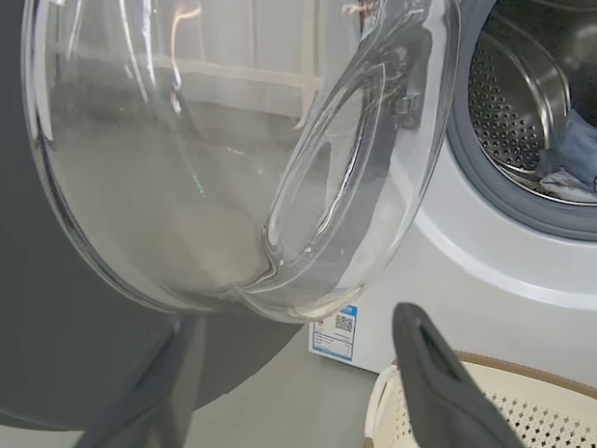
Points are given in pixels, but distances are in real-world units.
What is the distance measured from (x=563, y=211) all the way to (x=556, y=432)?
0.262 m

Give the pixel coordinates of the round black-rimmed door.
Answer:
(197, 111)

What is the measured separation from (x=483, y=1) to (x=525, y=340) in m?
0.379

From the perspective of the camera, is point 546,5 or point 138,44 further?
point 546,5

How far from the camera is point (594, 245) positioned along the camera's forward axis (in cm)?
48.8

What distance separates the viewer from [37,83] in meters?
0.182

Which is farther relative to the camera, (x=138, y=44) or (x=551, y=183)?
(x=551, y=183)

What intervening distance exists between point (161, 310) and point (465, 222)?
379mm

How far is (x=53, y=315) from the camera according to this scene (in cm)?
21.6

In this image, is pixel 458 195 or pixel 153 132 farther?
pixel 458 195

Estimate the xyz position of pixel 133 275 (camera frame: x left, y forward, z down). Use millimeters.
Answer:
(85, 242, 27)

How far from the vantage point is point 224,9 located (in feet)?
0.738

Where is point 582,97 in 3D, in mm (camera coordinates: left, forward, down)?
(-441, 715, -197)

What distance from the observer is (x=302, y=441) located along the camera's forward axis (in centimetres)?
58.9

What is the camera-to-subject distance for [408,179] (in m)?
0.340

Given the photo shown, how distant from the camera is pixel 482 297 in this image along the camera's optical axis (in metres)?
0.547

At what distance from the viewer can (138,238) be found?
0.767 ft
